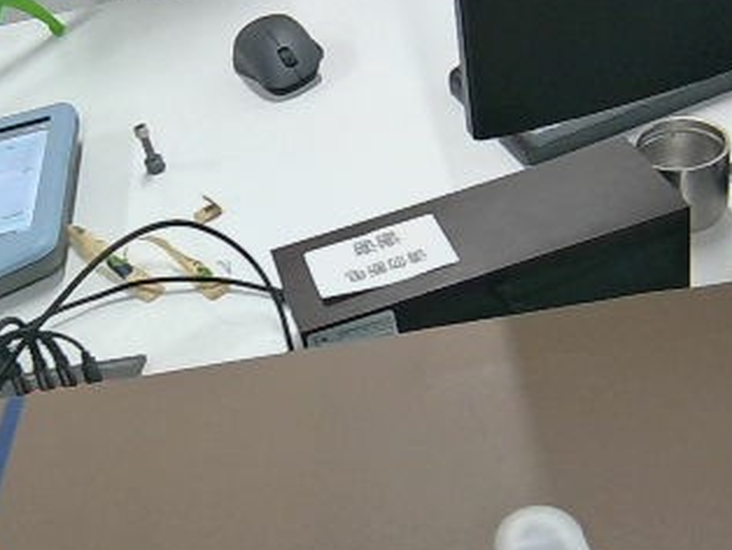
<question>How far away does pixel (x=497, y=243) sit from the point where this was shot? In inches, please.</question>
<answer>24.1in.</answer>
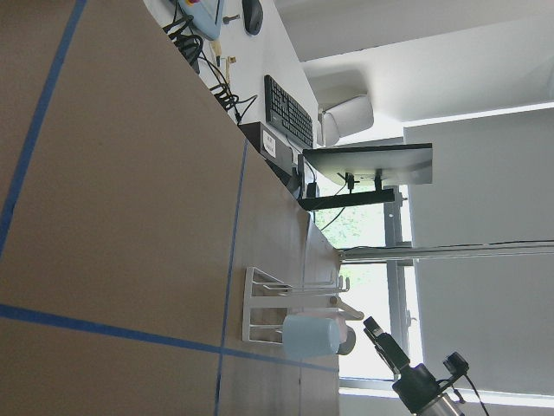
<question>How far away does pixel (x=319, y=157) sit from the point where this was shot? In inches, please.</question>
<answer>41.4in.</answer>
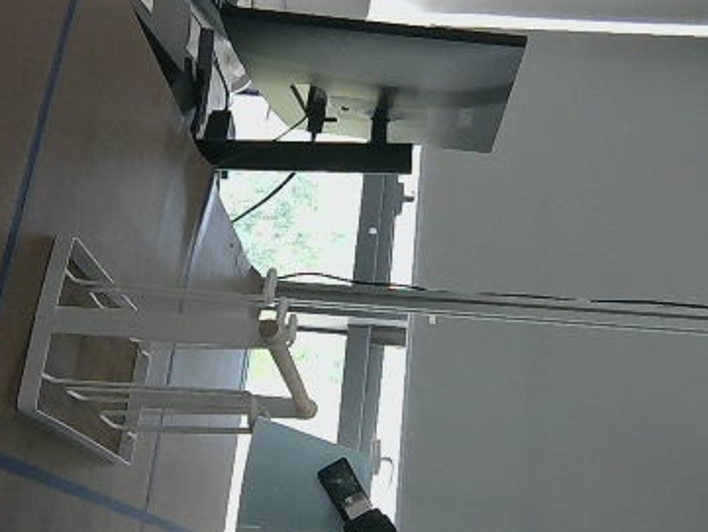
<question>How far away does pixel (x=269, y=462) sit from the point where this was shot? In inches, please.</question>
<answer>23.9in.</answer>
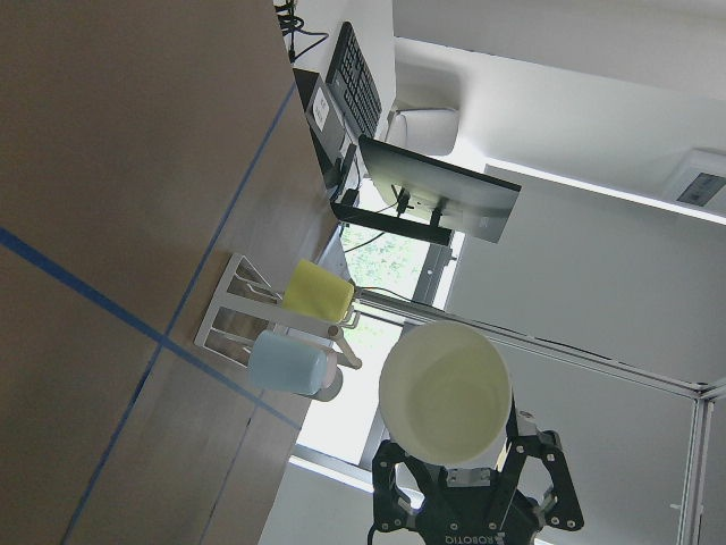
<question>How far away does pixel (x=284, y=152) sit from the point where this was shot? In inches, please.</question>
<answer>30.6in.</answer>
